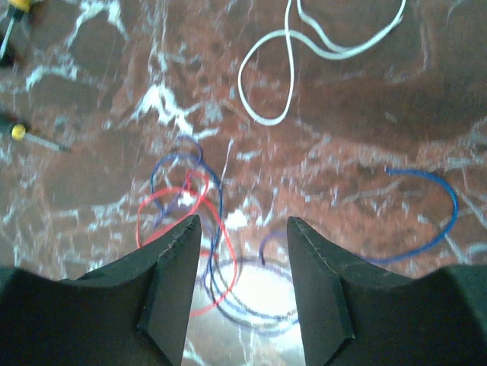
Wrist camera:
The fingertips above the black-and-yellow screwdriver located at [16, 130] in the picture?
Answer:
no
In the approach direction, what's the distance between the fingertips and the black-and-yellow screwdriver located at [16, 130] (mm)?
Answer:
183 millimetres
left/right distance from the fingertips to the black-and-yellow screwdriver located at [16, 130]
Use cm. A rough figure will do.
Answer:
left: 26 centimetres
